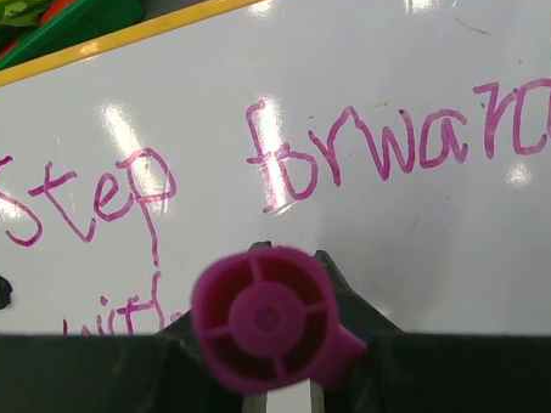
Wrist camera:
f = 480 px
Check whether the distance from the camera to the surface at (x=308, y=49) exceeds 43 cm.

no

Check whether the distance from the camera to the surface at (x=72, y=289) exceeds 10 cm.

yes

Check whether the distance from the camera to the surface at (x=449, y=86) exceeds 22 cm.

no

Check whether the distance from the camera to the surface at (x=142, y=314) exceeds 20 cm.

yes

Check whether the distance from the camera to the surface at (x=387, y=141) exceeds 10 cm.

yes

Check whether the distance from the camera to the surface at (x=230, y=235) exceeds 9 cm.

yes

